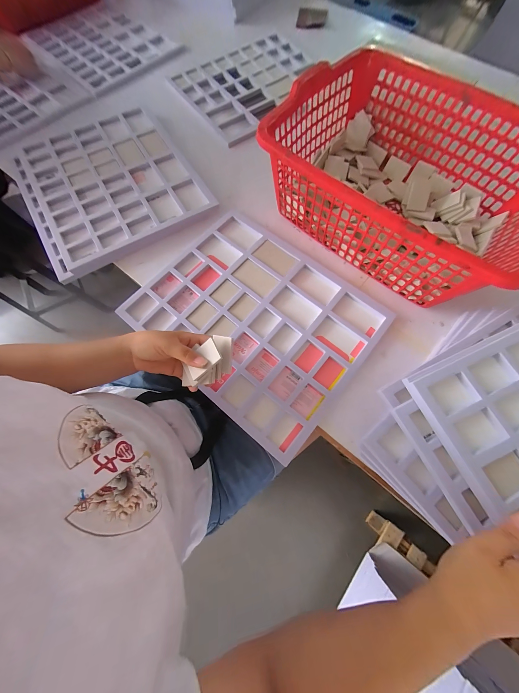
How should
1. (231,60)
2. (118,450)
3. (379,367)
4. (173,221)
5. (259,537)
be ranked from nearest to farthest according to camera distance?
1. (118,450)
2. (379,367)
3. (173,221)
4. (231,60)
5. (259,537)

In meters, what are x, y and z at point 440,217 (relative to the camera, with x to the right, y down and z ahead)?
(0.407, -0.291, 0.509)

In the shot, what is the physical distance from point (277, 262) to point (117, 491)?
446mm

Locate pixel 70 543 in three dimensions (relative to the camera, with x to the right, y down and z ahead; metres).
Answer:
(-0.131, 0.136, 0.156)

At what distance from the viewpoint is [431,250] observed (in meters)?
0.317

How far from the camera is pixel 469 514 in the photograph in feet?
0.879

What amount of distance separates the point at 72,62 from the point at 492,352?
152.8 cm

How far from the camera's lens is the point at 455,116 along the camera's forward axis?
441mm

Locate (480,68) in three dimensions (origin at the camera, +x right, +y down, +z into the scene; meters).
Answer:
(0.716, -0.902, 0.734)

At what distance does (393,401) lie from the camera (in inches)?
13.50

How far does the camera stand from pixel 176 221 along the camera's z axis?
0.507m

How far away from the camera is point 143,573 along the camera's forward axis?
0.174 metres

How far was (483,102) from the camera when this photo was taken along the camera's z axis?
0.410 meters

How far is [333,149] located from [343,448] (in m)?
0.649

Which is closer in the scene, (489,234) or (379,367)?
(379,367)

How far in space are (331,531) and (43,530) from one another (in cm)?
128.0

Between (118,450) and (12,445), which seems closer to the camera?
(12,445)

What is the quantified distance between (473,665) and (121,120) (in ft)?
6.595

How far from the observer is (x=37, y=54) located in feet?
2.808

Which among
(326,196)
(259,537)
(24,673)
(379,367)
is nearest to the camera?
(24,673)

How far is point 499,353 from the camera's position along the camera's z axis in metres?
0.307

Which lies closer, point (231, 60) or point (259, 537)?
point (231, 60)

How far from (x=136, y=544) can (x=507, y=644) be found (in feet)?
4.819
